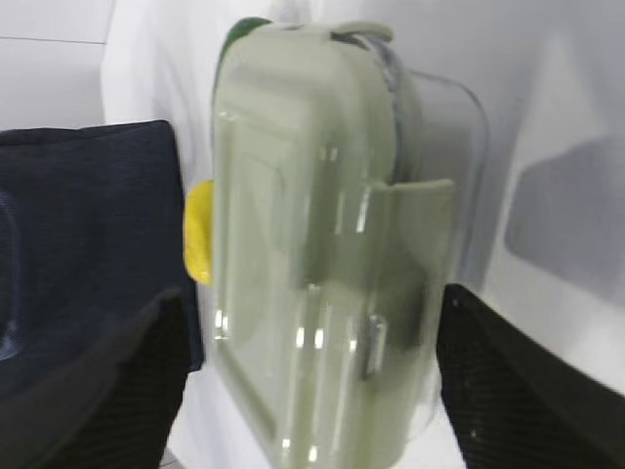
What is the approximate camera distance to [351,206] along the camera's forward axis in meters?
0.106

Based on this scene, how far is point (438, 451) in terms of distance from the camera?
6.93 inches

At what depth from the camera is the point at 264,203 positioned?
13.9 cm

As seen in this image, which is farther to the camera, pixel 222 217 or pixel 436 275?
pixel 222 217

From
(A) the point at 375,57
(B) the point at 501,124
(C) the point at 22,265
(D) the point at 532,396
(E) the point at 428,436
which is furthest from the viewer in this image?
(C) the point at 22,265

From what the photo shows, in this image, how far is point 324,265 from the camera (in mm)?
114

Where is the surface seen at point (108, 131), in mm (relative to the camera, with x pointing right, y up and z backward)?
(-182, 75, -427)

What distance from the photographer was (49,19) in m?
0.682

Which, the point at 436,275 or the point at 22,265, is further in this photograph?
the point at 22,265

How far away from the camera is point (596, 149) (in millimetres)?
115

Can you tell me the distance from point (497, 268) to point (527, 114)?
0.148 ft

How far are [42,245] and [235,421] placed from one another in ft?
0.657

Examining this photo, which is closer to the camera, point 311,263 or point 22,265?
point 311,263

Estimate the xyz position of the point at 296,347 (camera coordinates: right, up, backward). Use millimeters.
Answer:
(-5, -34, -126)

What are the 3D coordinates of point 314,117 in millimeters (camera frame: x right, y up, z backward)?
(0, 22, -108)

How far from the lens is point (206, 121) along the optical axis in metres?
0.368

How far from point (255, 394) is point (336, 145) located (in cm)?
9.6

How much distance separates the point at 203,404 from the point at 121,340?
41.9 centimetres

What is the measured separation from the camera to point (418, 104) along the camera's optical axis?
4.34 inches

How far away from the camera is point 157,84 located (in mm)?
496

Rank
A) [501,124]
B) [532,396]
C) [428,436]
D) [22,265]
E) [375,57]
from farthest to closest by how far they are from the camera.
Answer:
1. [22,265]
2. [428,436]
3. [501,124]
4. [375,57]
5. [532,396]

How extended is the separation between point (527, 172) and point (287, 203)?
6.6 cm
